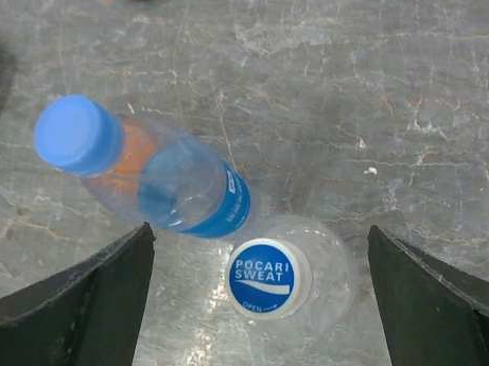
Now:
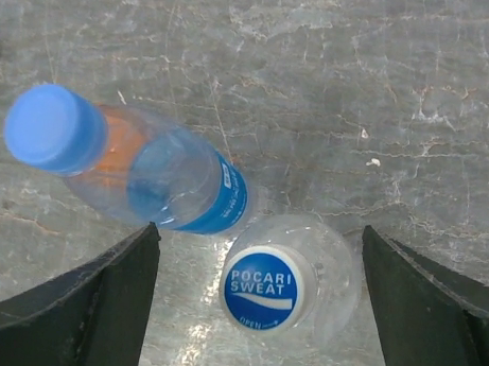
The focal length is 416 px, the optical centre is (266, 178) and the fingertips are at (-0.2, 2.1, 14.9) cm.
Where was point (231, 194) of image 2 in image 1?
[235, 199]
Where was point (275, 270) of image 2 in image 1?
[275, 259]
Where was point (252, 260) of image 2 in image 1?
[255, 251]
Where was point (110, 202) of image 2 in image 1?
[123, 204]
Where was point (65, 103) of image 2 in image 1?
[88, 112]
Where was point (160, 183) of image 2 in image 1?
[170, 186]
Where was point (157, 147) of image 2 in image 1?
[168, 154]
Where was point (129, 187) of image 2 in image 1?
[140, 190]
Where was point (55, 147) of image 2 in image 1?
[80, 151]
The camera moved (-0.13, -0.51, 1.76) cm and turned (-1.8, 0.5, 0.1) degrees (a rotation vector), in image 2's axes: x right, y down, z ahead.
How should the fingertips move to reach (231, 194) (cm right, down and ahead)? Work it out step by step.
Same point in image 1: (235, 199)
Lens distortion: small
Without the rotation = (235, 199) rotated by (1.8, -0.5, -0.1) degrees = (231, 186)
Shift in y = 186 - 194 = -8 px, too small to triangulate
Depth ~ 27.9 cm
Right of the camera = (x - centre x) * depth / focal length = (231 - 266) * 27.9 / 416 = -2.3 cm
Down from the camera = (y - centre y) * depth / focal length = (194 - 178) * 27.9 / 416 = 1.1 cm
From the fingertips = (right, down, depth) - fingertips = (-2.3, 1.1, 27.9) - (-0.2, 2.1, 14.9) = (-2.1, -1.0, 13.0) cm
Between the fingers? no
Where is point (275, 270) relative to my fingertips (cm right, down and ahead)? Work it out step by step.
Same point in image 1: (275, 259)
Lens distortion: small
Without the rotation = (275, 259) rotated by (1.8, -0.5, -0.1) degrees = (271, 245)
Shift in y = 245 - 270 = -25 px
Pixels from centre = 245 - 178 = 67 px
Depth = (focal length * move down - pixels from centre * move ahead) / shift = (416 * (-0.51) - 67 * 1.76) / (-25) = (-212.16 - 117.92) / (-25) = -330.08 / (-25) = 13.2 cm
Right of the camera = (x - centre x) * depth / focal length = (275 - 266) * 13.2 / 416 = 0.3 cm
Down from the camera = (y - centre y) * depth / focal length = (270 - 178) * 13.2 / 416 = 2.9 cm
From the fingertips = (right, down, depth) - fingertips = (0.3, 2.9, 13.2) - (-0.2, 2.1, 14.9) = (0.5, 0.8, -1.7) cm
Between the fingers? yes
